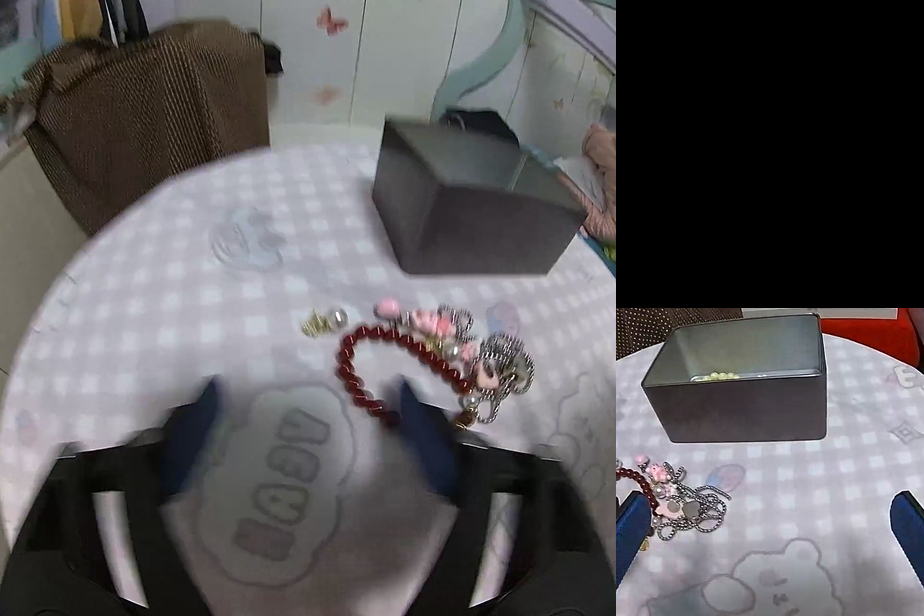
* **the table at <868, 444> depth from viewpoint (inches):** 9.4
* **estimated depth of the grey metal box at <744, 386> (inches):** 8.1
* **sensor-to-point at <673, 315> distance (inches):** 25.2
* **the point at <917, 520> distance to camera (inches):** 3.5
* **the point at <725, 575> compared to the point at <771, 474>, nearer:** point at <725, 575>
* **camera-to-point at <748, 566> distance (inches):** 7.7
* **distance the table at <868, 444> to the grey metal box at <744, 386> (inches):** 4.4
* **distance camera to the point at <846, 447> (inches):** 9.5
